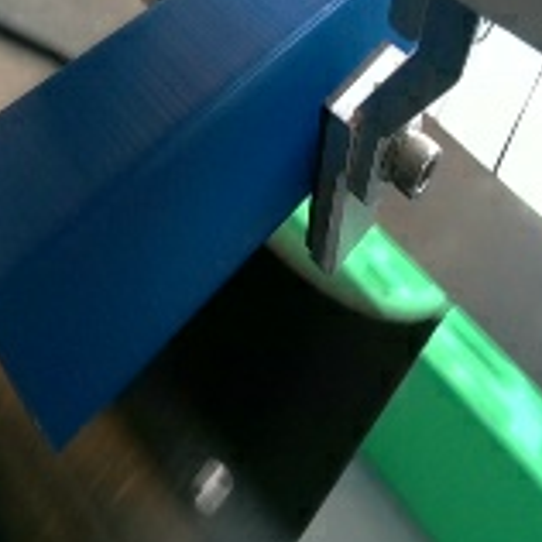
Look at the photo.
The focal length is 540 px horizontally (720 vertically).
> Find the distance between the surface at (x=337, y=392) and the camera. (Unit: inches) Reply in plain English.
The distance from the camera to the surface at (x=337, y=392) is 6.1 inches.
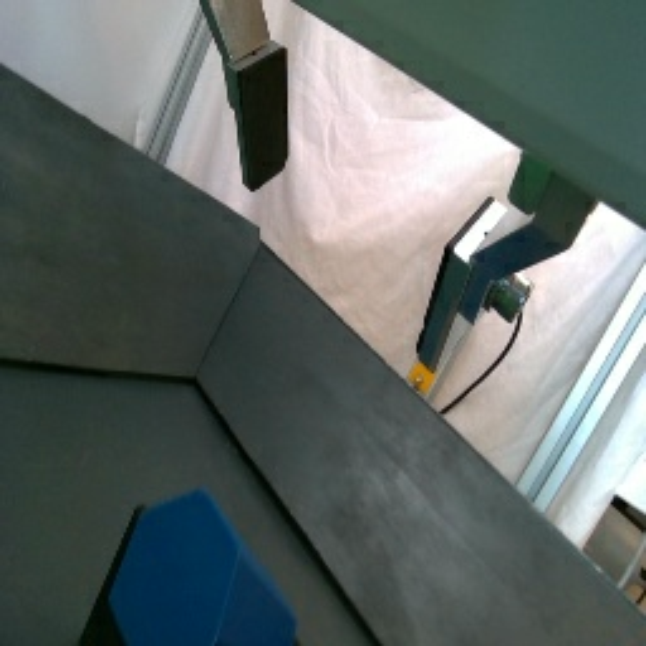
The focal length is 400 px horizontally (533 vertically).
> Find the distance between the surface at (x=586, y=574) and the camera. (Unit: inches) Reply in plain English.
The distance from the camera to the surface at (x=586, y=574) is 15.6 inches.
